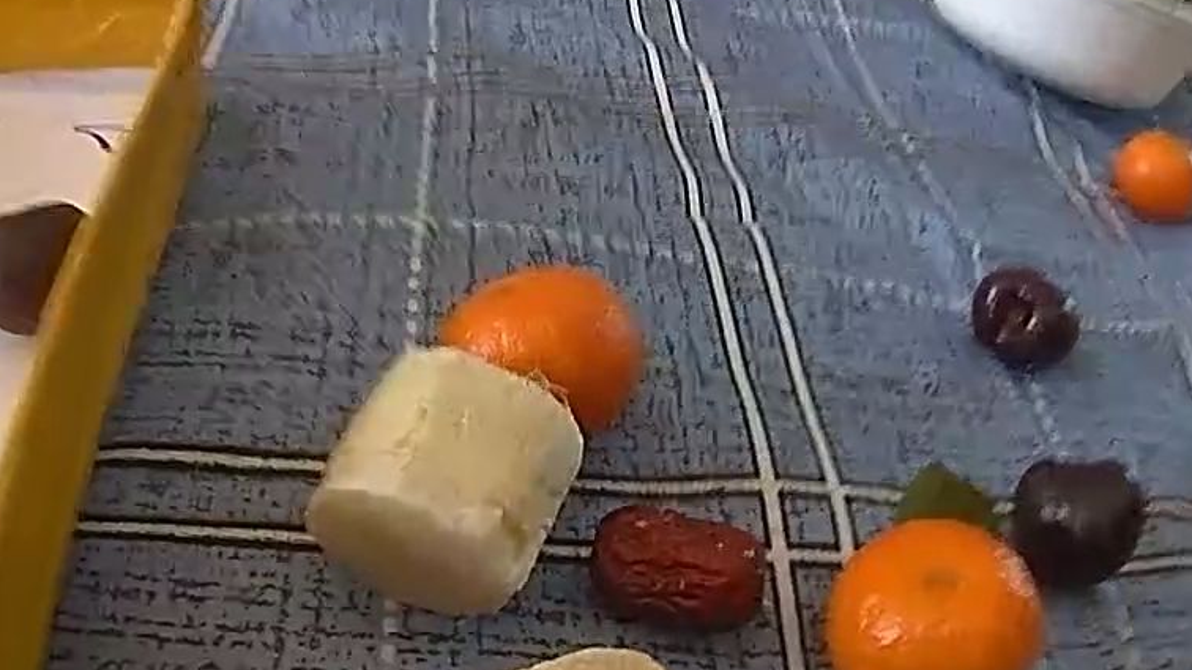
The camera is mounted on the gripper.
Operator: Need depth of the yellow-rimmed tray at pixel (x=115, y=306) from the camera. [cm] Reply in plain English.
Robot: Relative to the camera, the yellow-rimmed tray at pixel (x=115, y=306) sits at a depth of 16.1 cm.
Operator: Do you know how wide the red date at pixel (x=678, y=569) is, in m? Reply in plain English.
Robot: The true width of the red date at pixel (x=678, y=569) is 0.020 m.
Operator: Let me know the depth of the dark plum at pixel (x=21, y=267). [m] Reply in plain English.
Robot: The dark plum at pixel (x=21, y=267) lies at roughly 0.164 m from the camera.
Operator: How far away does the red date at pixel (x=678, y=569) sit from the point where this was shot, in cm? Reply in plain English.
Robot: Looking through the camera, the red date at pixel (x=678, y=569) is about 15.7 cm away.
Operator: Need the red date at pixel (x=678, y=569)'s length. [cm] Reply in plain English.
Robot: The longest side of the red date at pixel (x=678, y=569) is approximately 2.9 cm.
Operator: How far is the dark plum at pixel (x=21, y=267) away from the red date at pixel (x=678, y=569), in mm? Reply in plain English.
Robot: The distance from the dark plum at pixel (x=21, y=267) to the red date at pixel (x=678, y=569) is 137 mm.
